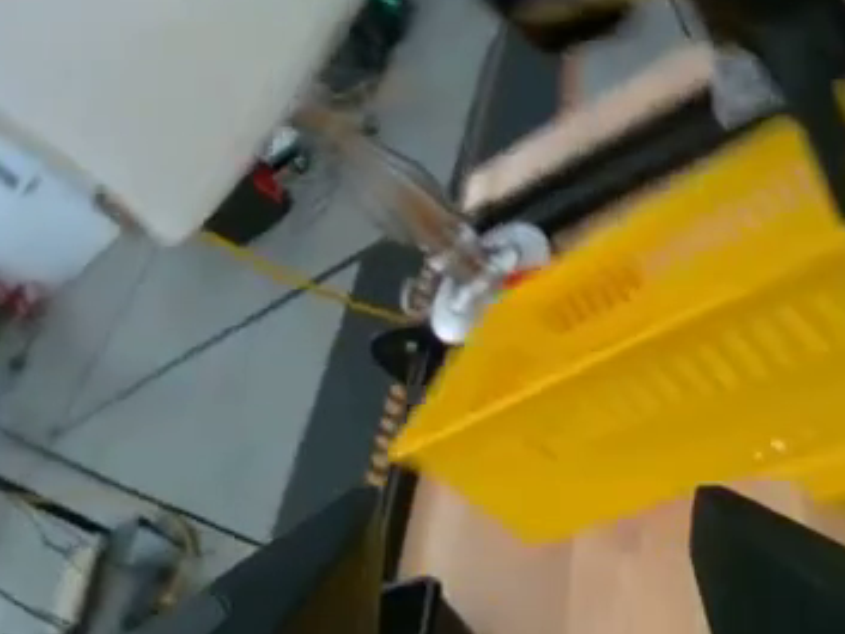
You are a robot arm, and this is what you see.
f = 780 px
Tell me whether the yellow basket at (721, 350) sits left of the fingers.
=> No.
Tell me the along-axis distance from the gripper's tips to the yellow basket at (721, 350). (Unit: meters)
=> Approximately 0.082 meters.
